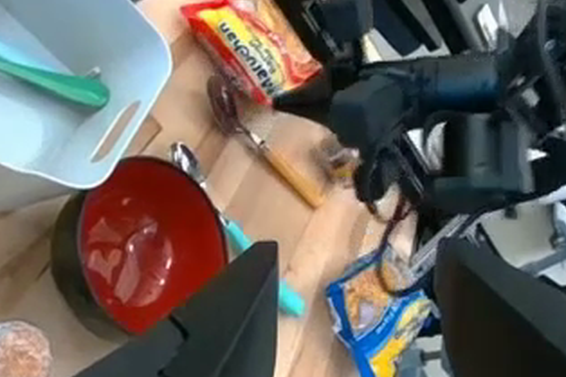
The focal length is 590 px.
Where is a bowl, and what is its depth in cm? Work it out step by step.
Location: (139, 235)
Edge pixels: (65, 297), (204, 194)
Size in the image = sqrt((204 - 65)**2 + (297 - 194)**2) = 173 px
Actual size ~ 10.6 cm
Distance = focal length * actual size / size in the image = 590 * 10.6 / 173 = 36.2 cm
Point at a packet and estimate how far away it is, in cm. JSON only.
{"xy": [262, 58], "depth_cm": 56.5}
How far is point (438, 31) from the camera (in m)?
1.184
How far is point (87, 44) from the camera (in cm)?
39.4
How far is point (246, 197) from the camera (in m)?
0.532
